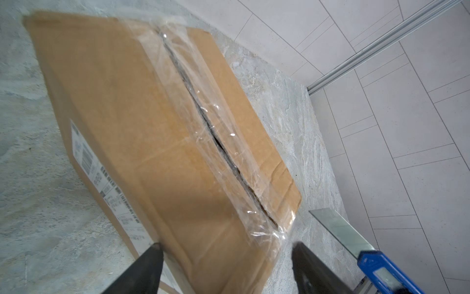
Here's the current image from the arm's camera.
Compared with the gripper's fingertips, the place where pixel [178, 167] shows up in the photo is higher.
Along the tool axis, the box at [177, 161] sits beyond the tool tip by 0.025 m.
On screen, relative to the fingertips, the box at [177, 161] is higher.
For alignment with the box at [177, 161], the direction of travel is left.
